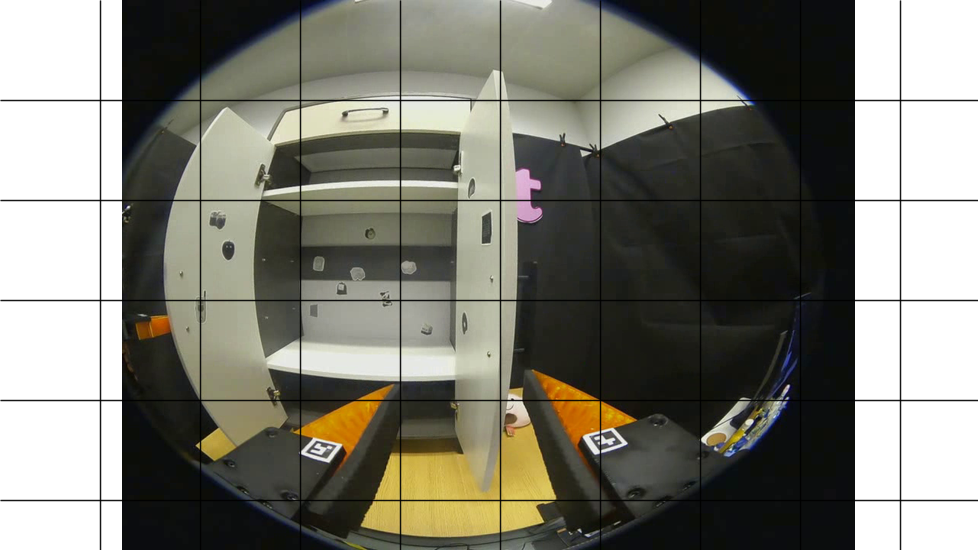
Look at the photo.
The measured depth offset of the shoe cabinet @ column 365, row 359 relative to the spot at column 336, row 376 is 0.10 m.
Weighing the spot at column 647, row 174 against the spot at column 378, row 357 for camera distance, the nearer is the spot at column 378, row 357.
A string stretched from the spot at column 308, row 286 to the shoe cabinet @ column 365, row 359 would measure 0.33 m.
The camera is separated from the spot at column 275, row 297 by 0.45 m.
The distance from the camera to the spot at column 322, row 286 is 0.62 m.
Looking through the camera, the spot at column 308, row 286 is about 0.60 m away.
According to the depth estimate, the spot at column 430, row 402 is 0.66 m from the camera.
